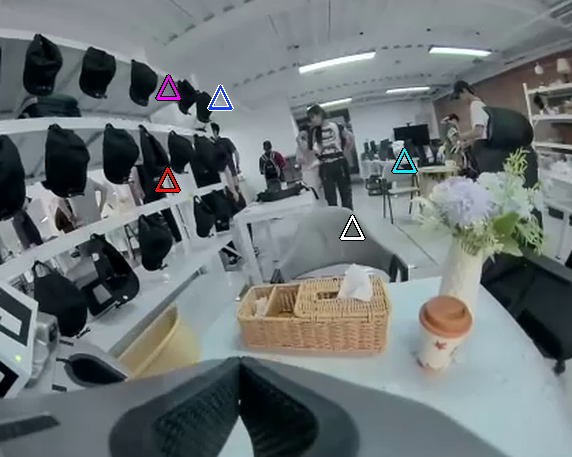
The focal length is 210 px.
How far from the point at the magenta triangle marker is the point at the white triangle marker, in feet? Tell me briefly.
Somewhere around 5.1 ft.
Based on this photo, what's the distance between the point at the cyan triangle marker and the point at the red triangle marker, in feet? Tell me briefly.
My estimate is 14.6 ft.
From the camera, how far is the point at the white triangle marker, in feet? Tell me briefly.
The point at the white triangle marker sits about 3.1 ft away.
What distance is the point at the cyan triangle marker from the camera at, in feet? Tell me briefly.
It's about 13.7 ft away.
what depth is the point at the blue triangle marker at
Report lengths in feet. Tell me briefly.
That's 11.6 ft.
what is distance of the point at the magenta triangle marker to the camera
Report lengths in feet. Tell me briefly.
Around 4.1 ft.
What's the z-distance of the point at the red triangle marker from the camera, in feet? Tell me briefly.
Its depth is about 5.8 ft.
